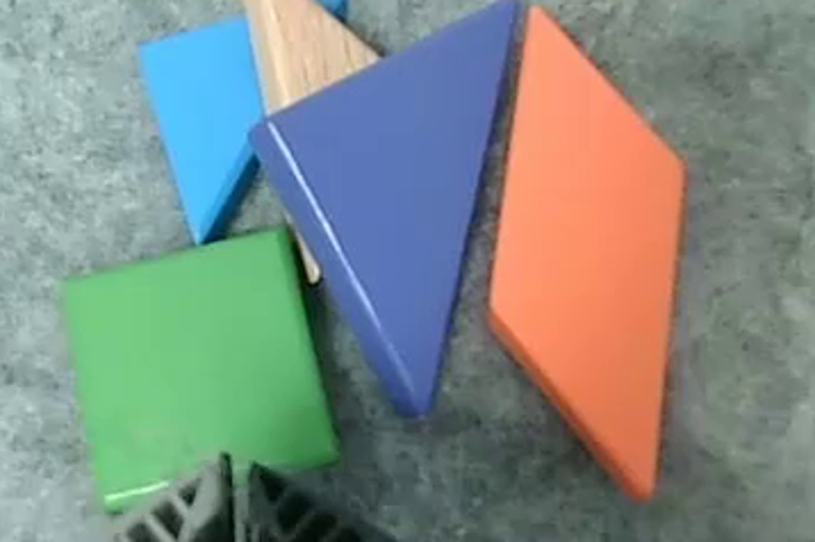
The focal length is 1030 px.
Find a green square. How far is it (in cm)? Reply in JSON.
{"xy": [192, 340], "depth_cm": 14.2}
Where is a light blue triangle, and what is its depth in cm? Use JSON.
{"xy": [201, 78], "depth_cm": 15.8}
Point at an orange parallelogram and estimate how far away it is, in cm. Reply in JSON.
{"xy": [581, 294], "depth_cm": 14.3}
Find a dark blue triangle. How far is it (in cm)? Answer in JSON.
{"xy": [374, 162], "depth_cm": 14.3}
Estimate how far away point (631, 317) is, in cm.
14.2
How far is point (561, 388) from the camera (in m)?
0.14
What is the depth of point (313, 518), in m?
0.12
